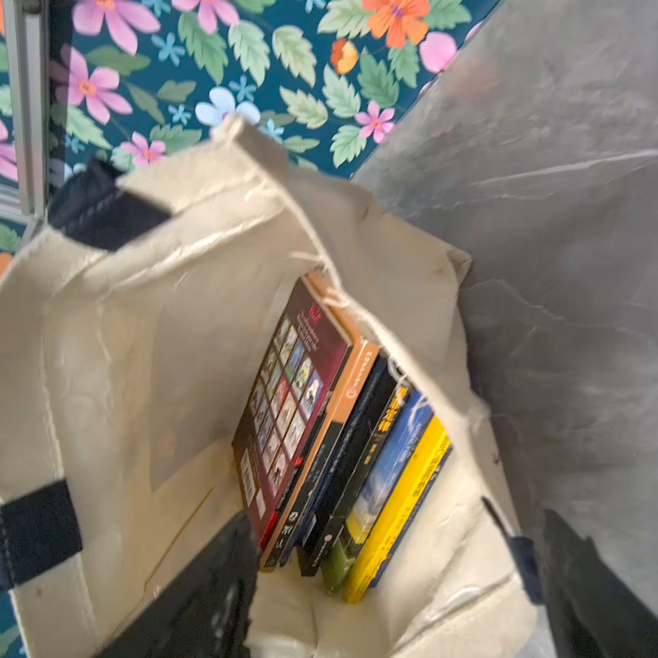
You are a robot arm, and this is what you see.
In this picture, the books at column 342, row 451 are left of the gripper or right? left
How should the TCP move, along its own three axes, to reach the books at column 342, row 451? 3.2 cm left, then 12.5 cm down, then 15.3 cm forward
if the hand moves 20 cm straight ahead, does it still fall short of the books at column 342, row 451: nope
